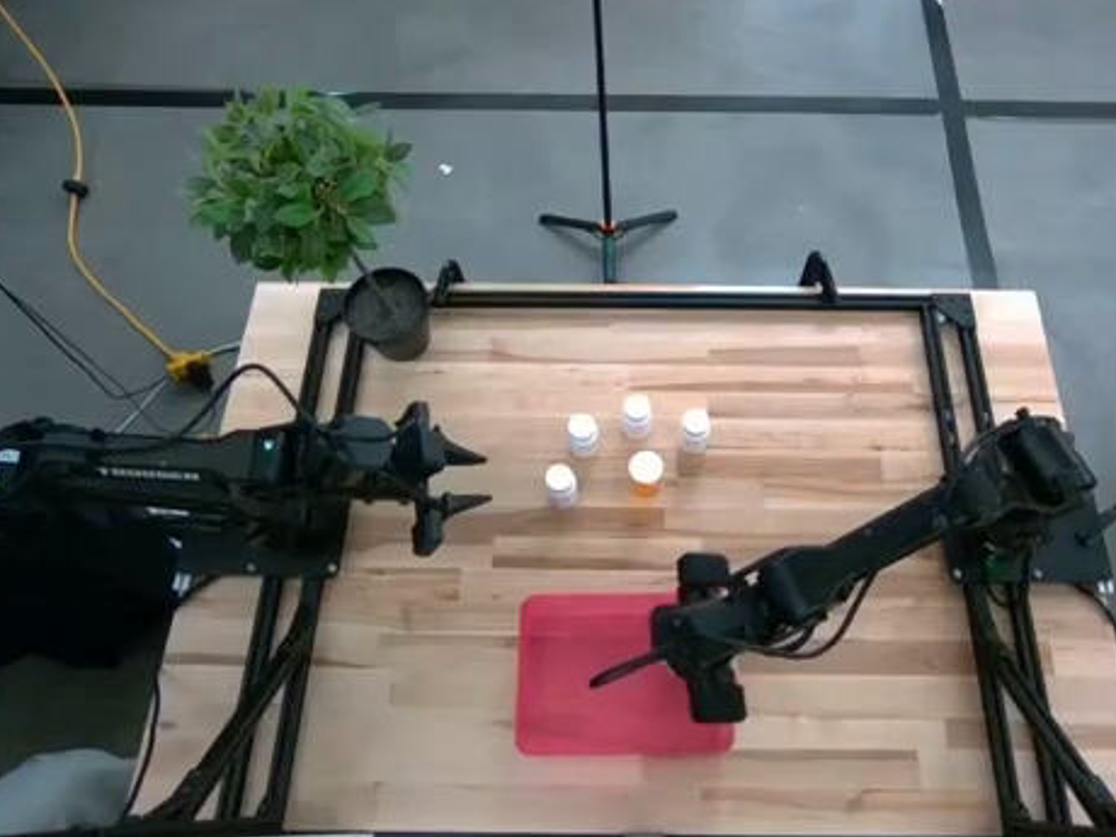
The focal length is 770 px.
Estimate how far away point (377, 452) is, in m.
0.788
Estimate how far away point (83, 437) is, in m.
0.755
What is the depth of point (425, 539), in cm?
85.2
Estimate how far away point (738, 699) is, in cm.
83.1
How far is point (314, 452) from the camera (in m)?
0.785
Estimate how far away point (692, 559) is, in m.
0.888
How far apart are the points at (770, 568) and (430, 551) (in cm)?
38.8
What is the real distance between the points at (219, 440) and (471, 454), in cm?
27.9
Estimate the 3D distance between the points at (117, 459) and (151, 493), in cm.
9.4
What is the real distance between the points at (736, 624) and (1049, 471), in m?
0.307
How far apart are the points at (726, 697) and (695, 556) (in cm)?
15.6
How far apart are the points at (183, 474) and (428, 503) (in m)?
0.248
